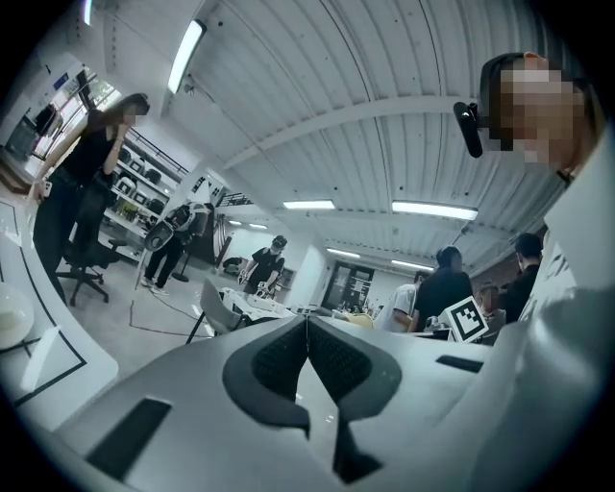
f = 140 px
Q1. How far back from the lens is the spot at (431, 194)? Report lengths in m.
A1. Around 1.779 meters.

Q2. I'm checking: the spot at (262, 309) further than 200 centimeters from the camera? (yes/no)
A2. No.

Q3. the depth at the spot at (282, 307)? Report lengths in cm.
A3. Around 149.4 centimeters.

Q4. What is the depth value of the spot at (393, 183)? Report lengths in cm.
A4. Around 197.7 centimeters.

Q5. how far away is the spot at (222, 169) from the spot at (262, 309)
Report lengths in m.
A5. Around 3.485 meters.

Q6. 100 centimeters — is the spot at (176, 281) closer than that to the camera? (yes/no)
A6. No.

